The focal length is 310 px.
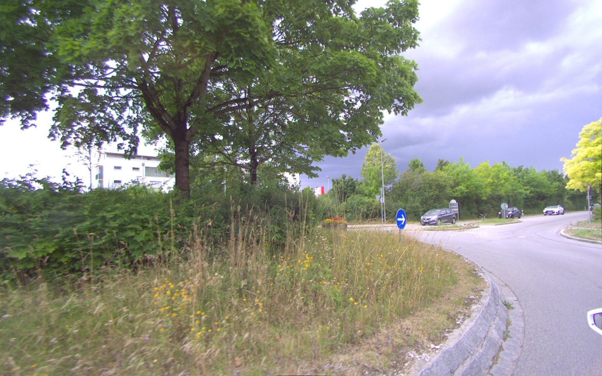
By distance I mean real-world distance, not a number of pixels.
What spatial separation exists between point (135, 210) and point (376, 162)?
31.0m

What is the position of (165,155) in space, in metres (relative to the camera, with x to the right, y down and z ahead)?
(-5.46, -1.31, 12.20)

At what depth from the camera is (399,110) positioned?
492 cm

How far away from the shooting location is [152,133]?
1058 centimetres

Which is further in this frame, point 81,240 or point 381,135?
point 381,135

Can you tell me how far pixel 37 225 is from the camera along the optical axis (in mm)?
4071

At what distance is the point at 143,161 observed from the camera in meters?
68.0

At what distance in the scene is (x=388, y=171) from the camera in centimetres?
3728

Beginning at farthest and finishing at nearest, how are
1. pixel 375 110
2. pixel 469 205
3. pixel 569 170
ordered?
pixel 469 205 → pixel 569 170 → pixel 375 110

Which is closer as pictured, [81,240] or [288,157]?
[81,240]

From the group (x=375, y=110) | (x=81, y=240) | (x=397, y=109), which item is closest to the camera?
(x=81, y=240)

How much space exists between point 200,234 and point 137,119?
518 cm

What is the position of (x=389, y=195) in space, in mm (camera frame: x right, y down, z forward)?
(10665, 560, 38014)

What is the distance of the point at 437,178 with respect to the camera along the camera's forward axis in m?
34.8

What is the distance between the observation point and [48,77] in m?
3.91

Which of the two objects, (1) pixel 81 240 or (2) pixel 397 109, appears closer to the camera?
(1) pixel 81 240

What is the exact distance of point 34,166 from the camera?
14.3 ft

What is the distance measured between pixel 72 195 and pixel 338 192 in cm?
3105

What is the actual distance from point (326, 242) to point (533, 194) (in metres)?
75.3

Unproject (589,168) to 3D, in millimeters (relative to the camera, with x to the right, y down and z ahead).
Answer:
(19891, -1439, 21475)

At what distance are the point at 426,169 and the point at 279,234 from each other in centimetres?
3274

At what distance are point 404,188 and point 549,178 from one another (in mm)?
42456

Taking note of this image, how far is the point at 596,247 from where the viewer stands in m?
10.6
